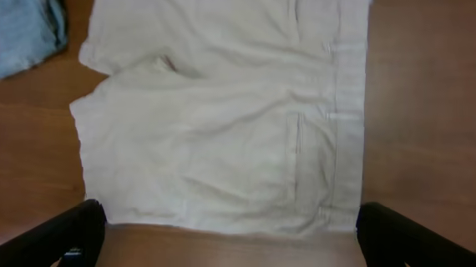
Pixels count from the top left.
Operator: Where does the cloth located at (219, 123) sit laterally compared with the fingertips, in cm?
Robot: left: 2.3
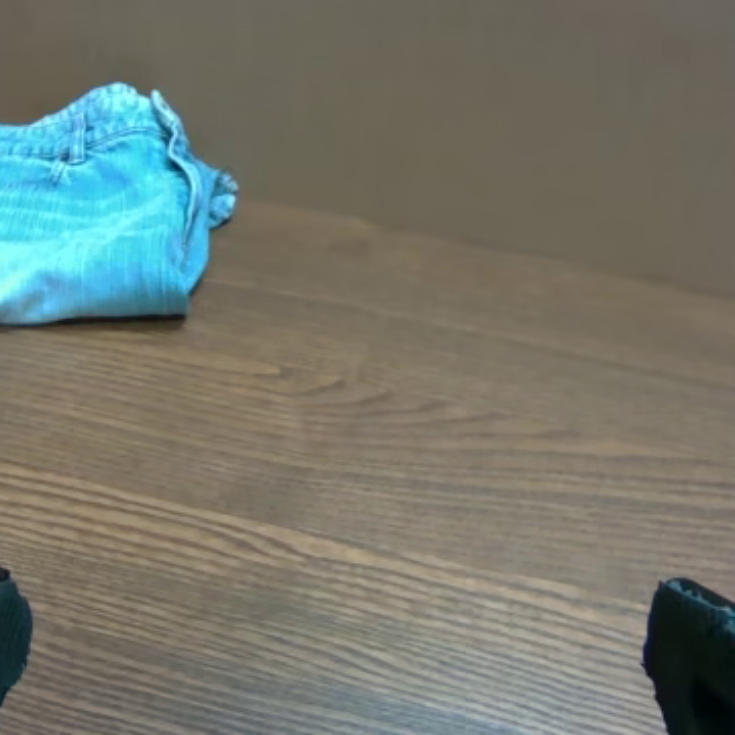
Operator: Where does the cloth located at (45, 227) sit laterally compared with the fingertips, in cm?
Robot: left: 19.9
